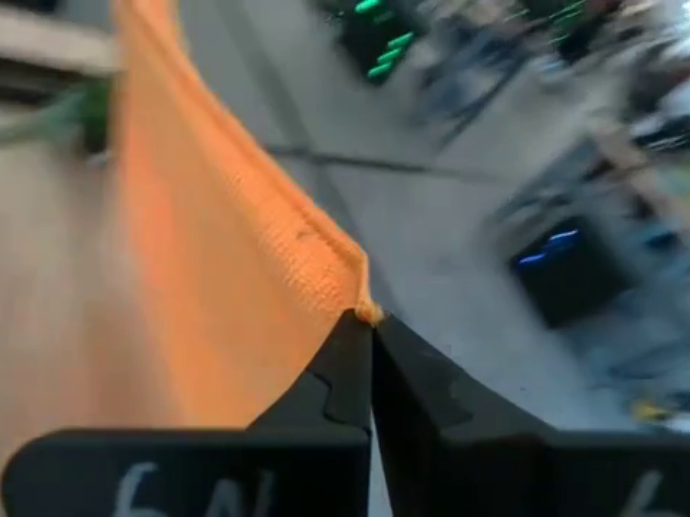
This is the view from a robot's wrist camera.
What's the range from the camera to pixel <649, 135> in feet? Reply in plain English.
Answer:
The depth is 8.8 feet.
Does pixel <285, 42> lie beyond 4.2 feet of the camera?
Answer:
Yes.
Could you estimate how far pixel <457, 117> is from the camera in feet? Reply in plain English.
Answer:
It's about 11.9 feet away.
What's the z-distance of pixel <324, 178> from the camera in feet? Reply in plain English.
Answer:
Around 7.7 feet.
